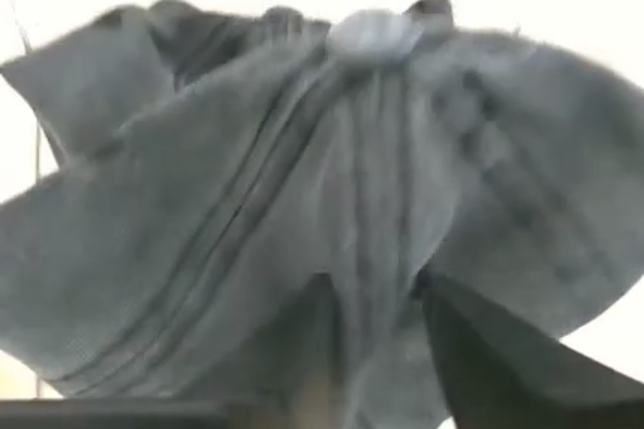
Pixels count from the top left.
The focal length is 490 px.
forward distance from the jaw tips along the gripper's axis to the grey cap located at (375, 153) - 20 mm
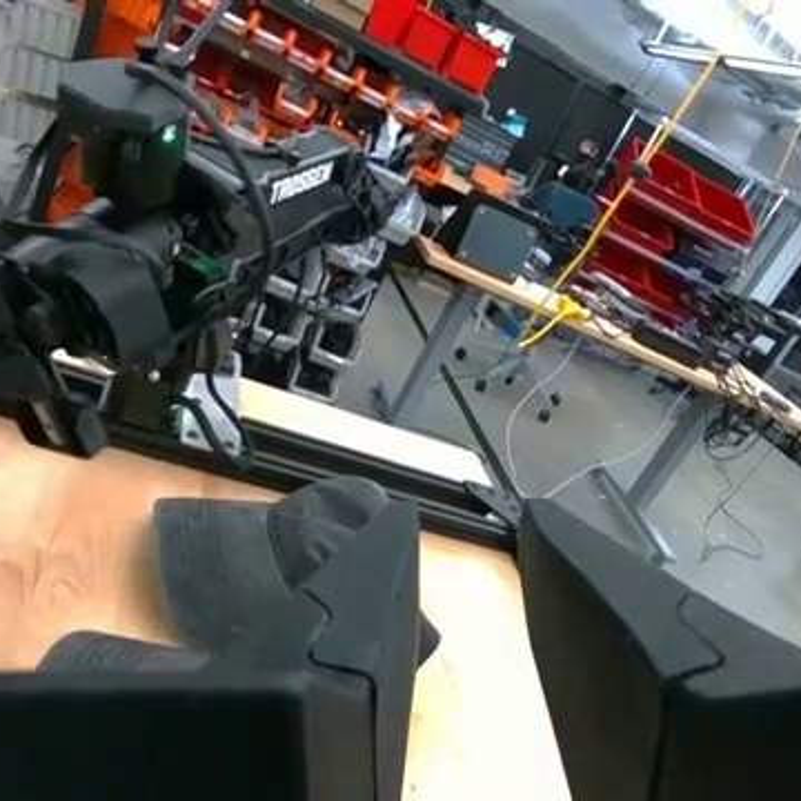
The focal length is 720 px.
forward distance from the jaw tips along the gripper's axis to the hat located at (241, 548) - 308 mm
